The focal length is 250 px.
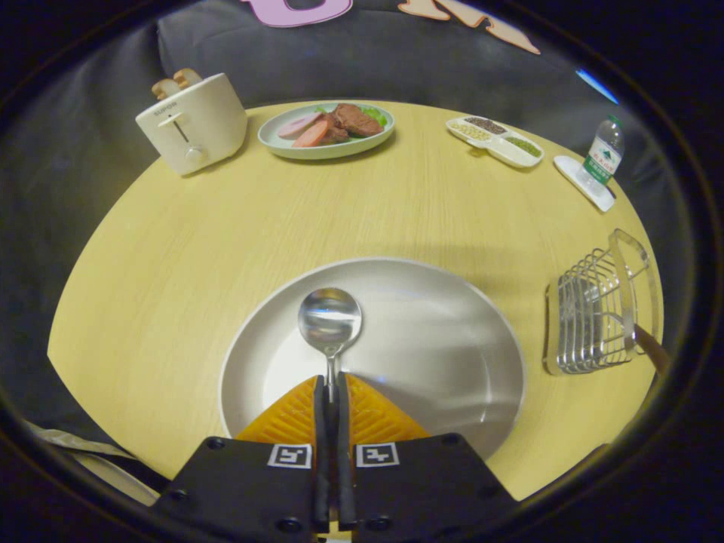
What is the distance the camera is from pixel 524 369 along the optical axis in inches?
5.05

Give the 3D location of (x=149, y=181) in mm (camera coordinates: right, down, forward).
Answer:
(-422, -222, 330)

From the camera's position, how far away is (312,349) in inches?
6.57

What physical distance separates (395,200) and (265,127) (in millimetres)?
277

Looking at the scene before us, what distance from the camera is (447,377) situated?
156mm

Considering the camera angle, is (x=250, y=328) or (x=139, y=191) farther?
(x=139, y=191)

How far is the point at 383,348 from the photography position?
16.9 cm

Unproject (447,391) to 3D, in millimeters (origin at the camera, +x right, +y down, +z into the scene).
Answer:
(64, 97, 151)

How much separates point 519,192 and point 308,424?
0.35 metres

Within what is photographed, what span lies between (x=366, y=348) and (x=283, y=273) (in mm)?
103

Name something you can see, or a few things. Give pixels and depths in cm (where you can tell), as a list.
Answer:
- brown wooden handle (651, 349)
- metal spoon (329, 320): 16.7 cm
- wire cutlery holder (589, 317)
- cream toaster (194, 124): 22.8 cm
- water bottle (602, 154)
- large white plate (449, 332): 17.1 cm

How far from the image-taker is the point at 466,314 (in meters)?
0.17

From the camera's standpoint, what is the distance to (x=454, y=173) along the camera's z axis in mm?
278

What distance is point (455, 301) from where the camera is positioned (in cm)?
17.5

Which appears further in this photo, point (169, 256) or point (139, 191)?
point (139, 191)

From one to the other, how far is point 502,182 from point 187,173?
0.48 meters

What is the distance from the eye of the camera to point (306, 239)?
0.23 meters

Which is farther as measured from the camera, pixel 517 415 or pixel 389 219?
pixel 389 219
